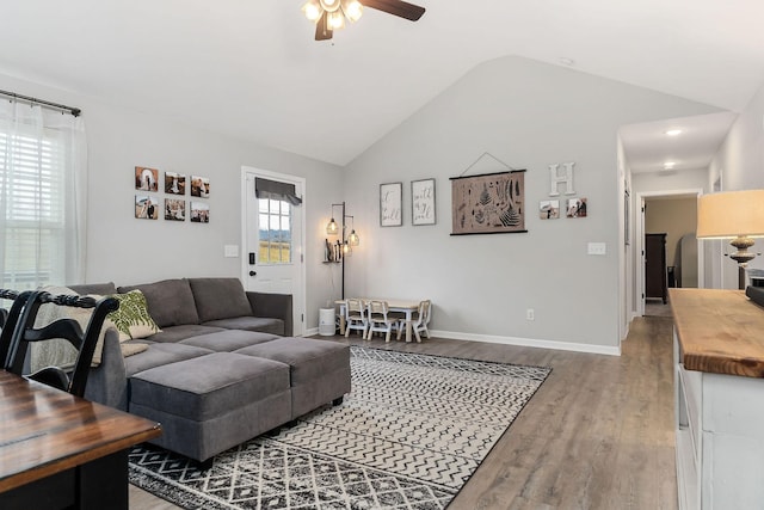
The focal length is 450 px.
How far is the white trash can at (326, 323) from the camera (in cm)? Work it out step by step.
Edge pixels: (327, 308), (327, 336)
Actual size ≈ 37.2 cm
Size in pixels = 336 - 308 = 28 px
Depth = focal length × actual size / size in pixels = 450 × 37.2 / 28 = 597.9 cm
